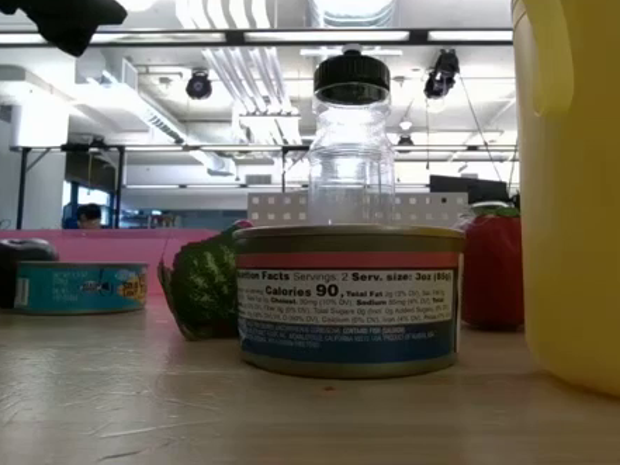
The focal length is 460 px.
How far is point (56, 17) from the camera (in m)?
0.341
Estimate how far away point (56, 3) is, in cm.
32.1
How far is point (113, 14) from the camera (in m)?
0.331
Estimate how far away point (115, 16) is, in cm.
33.2
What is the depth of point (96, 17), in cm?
33.3
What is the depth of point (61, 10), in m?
0.326
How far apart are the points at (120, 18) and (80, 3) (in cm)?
2.6
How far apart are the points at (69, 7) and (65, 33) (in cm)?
11.2
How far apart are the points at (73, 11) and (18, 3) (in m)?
0.036
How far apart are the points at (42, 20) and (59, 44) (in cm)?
5.4
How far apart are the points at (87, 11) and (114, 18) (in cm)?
1.8
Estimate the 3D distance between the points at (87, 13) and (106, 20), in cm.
1.2
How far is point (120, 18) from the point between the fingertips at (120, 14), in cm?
0.3
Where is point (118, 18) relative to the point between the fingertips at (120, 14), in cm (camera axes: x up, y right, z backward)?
-0.4, 0.0, 0.3
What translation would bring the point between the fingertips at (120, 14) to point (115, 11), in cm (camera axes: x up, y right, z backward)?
0.0, -0.1, 0.5
